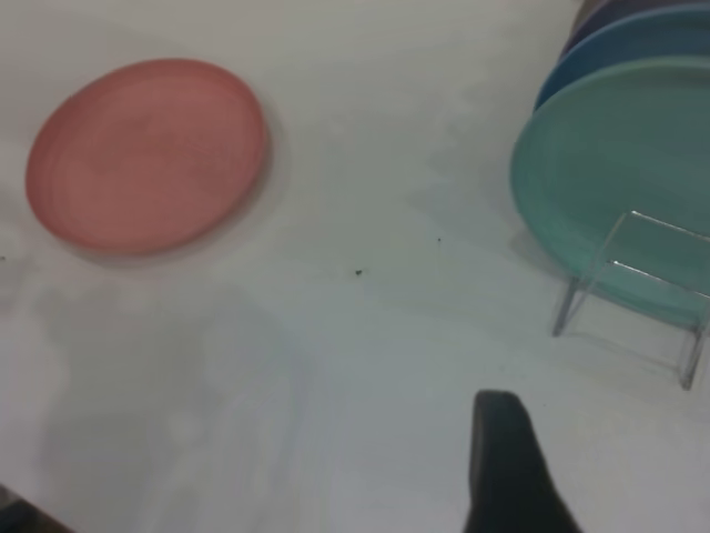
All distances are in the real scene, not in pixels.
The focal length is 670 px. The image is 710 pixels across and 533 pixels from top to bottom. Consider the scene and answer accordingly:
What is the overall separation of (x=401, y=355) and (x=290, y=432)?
0.093 metres

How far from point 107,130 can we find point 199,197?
12.9 cm

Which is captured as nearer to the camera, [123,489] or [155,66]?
[123,489]

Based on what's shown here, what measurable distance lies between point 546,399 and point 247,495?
8.04 inches

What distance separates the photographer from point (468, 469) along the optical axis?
1.406 feet

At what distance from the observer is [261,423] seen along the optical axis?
0.463m

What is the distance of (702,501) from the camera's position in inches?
15.77

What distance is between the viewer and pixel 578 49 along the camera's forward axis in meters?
0.380

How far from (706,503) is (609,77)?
25.4 centimetres

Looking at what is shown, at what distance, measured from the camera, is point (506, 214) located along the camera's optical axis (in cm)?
52.2

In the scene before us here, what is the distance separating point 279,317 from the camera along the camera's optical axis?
0.504 metres

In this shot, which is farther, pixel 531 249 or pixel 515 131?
pixel 515 131

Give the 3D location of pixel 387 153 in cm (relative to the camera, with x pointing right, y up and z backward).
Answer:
(3.3, 10.0, -57.0)

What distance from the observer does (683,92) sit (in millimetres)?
336

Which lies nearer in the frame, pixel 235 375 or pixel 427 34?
pixel 235 375

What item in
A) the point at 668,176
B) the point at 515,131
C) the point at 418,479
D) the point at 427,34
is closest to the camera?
the point at 668,176

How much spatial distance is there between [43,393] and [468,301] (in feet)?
1.042

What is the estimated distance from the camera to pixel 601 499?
0.409m

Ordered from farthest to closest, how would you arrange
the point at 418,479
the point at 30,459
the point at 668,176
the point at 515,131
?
the point at 515,131 > the point at 30,459 > the point at 418,479 > the point at 668,176

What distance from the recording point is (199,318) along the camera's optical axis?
0.514 meters

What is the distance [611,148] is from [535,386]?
161 millimetres

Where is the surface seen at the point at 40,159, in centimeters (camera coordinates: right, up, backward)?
(-27.4, 10.0, -60.4)

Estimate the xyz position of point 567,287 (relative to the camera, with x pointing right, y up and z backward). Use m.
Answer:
(0.156, -0.011, -0.484)
